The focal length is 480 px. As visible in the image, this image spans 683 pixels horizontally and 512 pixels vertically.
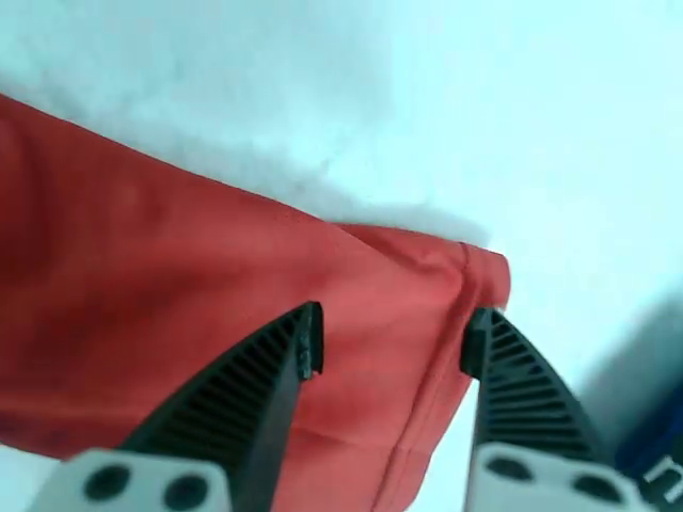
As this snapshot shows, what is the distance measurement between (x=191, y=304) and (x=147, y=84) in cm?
8.0

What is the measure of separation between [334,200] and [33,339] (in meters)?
0.13

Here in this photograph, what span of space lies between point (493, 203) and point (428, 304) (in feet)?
0.15

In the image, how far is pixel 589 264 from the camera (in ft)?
0.62

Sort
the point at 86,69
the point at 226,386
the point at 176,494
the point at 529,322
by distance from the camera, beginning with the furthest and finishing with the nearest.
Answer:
1. the point at 529,322
2. the point at 86,69
3. the point at 226,386
4. the point at 176,494

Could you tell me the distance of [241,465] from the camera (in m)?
0.08

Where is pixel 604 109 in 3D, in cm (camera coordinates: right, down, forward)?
(8.9, -5.2, 17.0)

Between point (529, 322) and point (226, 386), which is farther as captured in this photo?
point (529, 322)

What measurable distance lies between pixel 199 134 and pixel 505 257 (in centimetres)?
12.2

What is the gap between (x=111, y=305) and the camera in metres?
0.18

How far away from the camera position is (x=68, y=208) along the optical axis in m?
0.17

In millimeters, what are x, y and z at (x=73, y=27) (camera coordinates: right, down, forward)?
(-92, -76, 158)

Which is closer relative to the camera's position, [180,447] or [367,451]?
[180,447]

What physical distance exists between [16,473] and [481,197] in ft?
0.77

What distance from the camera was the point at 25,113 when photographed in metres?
0.16

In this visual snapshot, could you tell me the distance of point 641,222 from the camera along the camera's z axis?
18.4 centimetres

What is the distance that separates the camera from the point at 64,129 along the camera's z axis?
6.55 inches

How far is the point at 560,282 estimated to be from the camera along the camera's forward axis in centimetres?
19.1

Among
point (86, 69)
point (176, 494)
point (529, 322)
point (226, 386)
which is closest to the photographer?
point (176, 494)

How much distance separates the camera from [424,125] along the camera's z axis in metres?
0.17

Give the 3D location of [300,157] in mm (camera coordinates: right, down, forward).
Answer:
(-19, -36, 174)

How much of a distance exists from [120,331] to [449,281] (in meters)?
0.13

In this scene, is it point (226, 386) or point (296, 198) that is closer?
point (226, 386)
